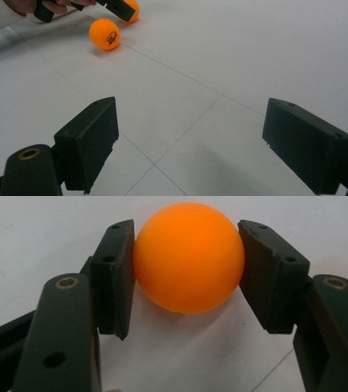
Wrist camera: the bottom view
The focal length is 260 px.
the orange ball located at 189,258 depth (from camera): 8 centimeters.
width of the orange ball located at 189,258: 4 centimeters.
